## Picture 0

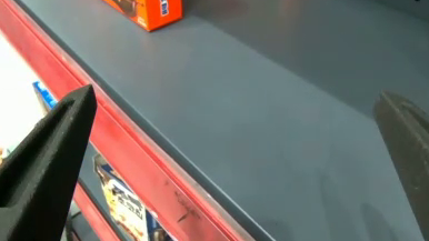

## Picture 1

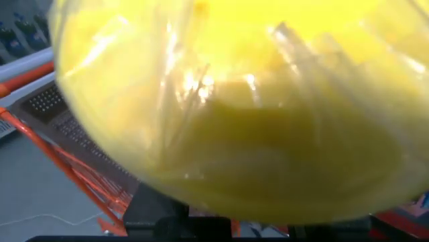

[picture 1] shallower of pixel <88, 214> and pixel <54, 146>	pixel <54, 146>
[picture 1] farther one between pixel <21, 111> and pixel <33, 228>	pixel <33, 228>
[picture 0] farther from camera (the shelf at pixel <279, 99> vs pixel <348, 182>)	the shelf at pixel <279, 99>
